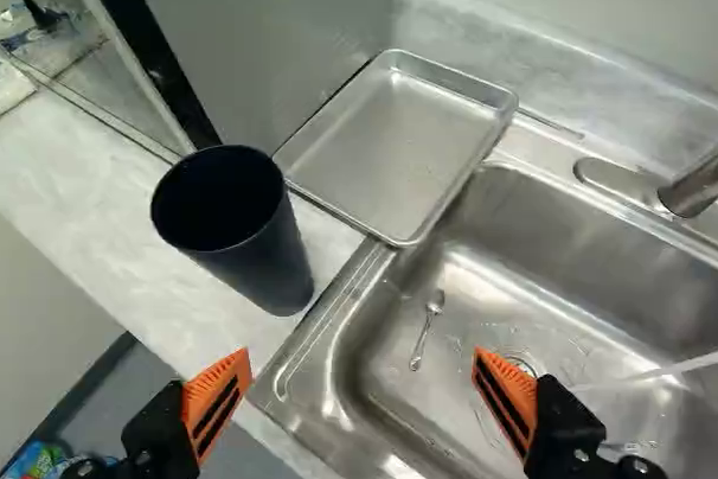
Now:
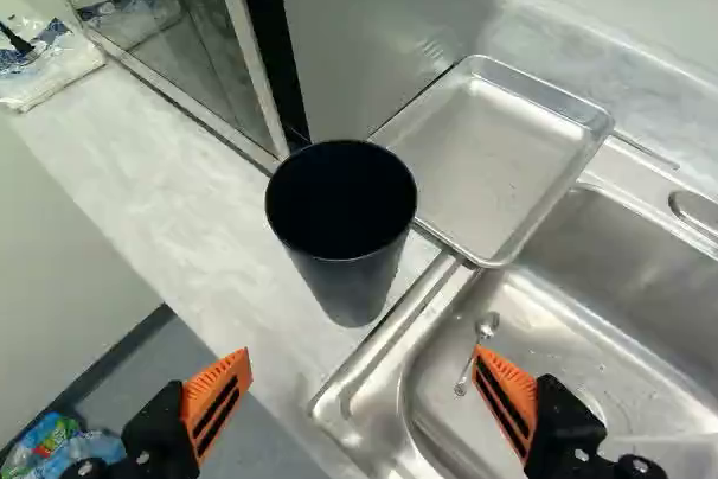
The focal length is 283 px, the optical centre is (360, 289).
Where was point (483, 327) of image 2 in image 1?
[430, 305]
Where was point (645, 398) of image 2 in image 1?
[582, 353]
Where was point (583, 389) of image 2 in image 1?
[529, 352]
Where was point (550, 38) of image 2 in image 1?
[453, 27]
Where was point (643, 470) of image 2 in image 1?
on the gripper
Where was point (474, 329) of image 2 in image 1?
[423, 307]
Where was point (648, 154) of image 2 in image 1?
[555, 127]
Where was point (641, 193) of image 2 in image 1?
[548, 165]
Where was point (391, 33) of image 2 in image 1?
[287, 40]
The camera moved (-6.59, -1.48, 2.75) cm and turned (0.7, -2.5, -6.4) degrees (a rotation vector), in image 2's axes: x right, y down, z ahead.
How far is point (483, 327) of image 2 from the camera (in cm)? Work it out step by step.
Match in image 1: (430, 305)
Lens distortion: small
Corrected for the turn = (430, 305) rotated by (-0.7, 2.5, 6.4) degrees = (441, 317)
Disparity in x = 441 - 483 = -42 px
Pixels from centre = 441 - 360 = 81 px
Depth = (focal length * move right - pixels from centre * move ahead) / disparity = (283 * (-6.59) - 81 * 2.75) / (-42) = (-1864.97 - 222.75) / (-42) = -2087.72 / (-42) = 49.7 cm
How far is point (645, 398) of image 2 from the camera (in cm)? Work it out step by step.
Match in image 1: (582, 353)
Lens distortion: too large to triangulate
Depth by eye: about 45.3 cm
